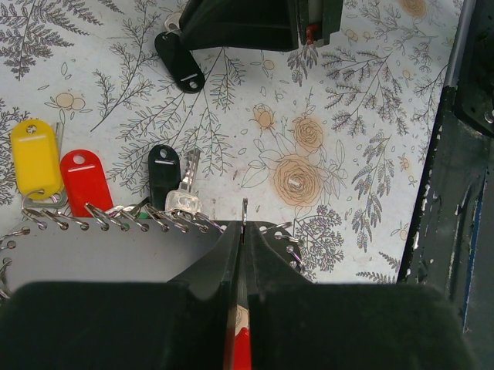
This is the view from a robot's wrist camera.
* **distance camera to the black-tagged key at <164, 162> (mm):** 186
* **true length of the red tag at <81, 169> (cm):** 3.4
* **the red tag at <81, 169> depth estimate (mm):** 175
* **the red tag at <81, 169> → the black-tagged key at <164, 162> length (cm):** 4.7
